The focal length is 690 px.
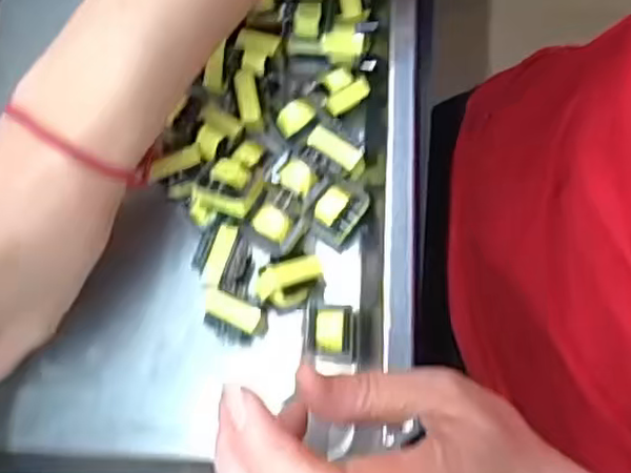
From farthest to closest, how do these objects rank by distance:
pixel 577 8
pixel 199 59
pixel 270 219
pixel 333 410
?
pixel 577 8, pixel 270 219, pixel 199 59, pixel 333 410

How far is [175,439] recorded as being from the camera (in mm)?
289

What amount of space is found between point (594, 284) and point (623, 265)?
2.3cm

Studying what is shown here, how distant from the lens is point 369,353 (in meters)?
0.306

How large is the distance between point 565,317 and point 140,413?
0.717 feet

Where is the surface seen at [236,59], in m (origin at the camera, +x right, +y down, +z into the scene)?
(-0.037, -0.082, 0.318)

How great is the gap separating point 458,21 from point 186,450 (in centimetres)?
103.4

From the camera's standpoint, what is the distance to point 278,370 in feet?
1.006

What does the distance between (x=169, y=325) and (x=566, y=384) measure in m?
0.212

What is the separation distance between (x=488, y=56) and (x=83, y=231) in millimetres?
1072

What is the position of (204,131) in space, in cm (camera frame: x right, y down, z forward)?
(-5.0, -4.7, 30.9)

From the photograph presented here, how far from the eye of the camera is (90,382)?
0.989ft

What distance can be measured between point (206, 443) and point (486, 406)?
0.116m

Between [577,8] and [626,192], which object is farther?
[577,8]

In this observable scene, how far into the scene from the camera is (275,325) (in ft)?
1.018

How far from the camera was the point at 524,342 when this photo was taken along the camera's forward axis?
38.7 centimetres

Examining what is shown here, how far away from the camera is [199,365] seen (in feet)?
0.987

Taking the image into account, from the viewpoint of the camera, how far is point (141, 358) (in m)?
0.303

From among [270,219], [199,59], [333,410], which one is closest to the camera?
[333,410]

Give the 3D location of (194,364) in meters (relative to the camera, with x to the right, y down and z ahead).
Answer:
(-0.052, 0.055, 0.301)

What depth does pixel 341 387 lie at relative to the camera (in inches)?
9.31

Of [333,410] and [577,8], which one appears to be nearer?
[333,410]

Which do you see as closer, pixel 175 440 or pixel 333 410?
pixel 333 410
